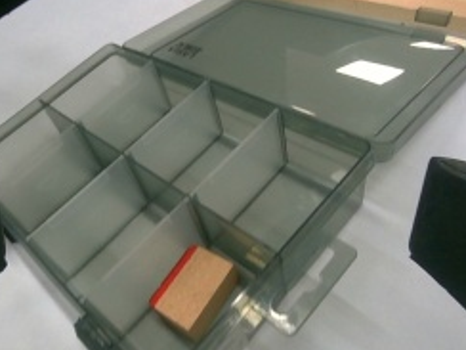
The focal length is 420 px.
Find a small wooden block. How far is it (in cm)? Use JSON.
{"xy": [190, 297], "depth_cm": 18.0}
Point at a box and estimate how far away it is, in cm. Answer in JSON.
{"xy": [207, 138], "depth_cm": 25.1}
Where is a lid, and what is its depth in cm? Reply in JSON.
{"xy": [361, 62], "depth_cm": 26.8}
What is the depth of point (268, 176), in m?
0.222
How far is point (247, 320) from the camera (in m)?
0.146
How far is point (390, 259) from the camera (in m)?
0.184
